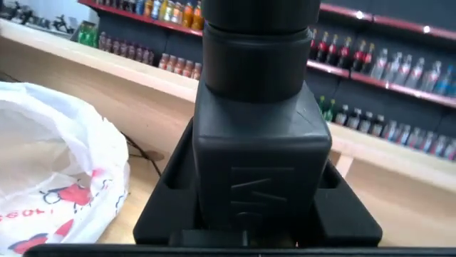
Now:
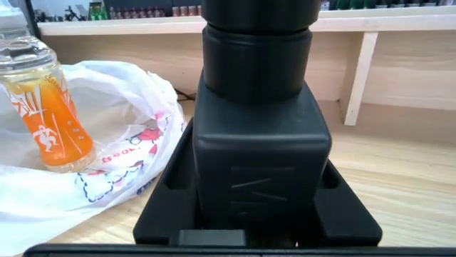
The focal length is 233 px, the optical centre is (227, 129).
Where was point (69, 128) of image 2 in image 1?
out of view
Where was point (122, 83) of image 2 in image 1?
[66, 121]
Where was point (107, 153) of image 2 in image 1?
out of view
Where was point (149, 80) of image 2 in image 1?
[102, 128]
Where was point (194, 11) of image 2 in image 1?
[182, 65]
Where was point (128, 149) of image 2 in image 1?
[34, 210]
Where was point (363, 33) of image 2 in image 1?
[341, 152]
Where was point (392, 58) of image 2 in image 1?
[360, 179]
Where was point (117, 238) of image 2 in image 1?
out of view
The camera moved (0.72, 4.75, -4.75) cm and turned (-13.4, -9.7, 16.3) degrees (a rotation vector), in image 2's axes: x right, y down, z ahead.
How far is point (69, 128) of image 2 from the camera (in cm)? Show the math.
In image 1: out of view, so can't triangulate
Depth ≈ 32.5 cm
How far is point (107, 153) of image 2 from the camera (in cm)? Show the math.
In image 1: out of view, so can't triangulate
Depth ≈ 37.7 cm
